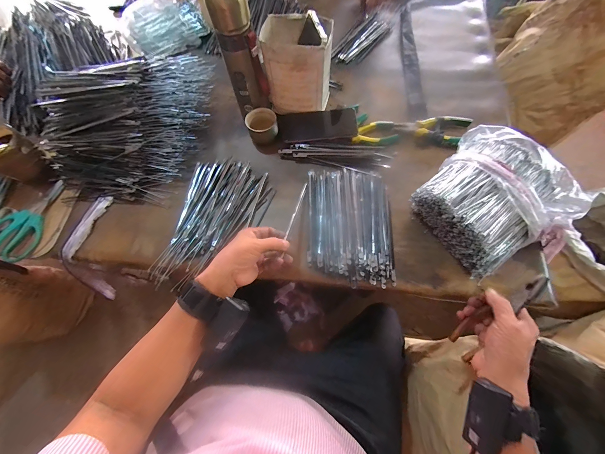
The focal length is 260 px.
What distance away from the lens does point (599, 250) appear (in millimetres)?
859

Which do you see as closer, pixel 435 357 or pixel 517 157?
pixel 517 157

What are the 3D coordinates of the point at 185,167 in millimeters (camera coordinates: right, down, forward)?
(-243, -123, 543)

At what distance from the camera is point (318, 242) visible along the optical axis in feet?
1.52

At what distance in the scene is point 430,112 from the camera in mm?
558

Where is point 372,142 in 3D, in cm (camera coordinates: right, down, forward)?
(14.8, -17.7, 54.7)

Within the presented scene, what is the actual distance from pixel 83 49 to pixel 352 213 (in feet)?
2.49

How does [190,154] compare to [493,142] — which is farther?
[190,154]

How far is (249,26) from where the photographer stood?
0.42m

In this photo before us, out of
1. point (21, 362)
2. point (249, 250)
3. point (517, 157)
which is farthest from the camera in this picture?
point (21, 362)

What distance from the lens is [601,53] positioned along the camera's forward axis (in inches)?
26.77

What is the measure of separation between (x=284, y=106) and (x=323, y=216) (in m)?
0.26

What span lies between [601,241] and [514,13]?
2.777 feet

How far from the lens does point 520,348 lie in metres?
0.31

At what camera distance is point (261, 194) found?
51.5 cm

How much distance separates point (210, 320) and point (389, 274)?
0.28m

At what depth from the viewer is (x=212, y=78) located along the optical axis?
2.079 feet

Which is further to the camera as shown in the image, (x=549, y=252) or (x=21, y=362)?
(x=21, y=362)

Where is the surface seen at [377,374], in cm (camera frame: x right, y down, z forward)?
(14.8, 29.1, 51.4)

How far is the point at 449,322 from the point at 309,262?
0.74 meters

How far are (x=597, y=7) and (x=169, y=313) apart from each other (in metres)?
1.17

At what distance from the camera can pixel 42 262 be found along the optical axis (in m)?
0.93

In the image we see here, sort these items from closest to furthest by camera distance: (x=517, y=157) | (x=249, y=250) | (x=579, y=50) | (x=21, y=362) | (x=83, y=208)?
(x=249, y=250) → (x=517, y=157) → (x=83, y=208) → (x=579, y=50) → (x=21, y=362)
